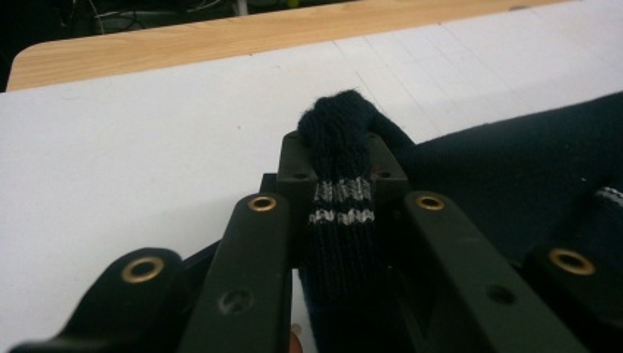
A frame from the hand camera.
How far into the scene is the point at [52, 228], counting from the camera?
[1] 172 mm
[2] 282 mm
[1] 172 mm
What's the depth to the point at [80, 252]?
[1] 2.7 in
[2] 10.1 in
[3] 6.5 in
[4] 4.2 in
[3] 6.5 in
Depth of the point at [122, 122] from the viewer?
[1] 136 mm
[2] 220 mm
[2] 220 mm
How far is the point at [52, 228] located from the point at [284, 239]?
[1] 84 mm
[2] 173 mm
[2] 173 mm
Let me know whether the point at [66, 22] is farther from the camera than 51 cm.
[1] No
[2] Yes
[2] Yes
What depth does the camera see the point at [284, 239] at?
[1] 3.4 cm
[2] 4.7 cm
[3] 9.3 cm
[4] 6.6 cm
[4] 6.6 cm
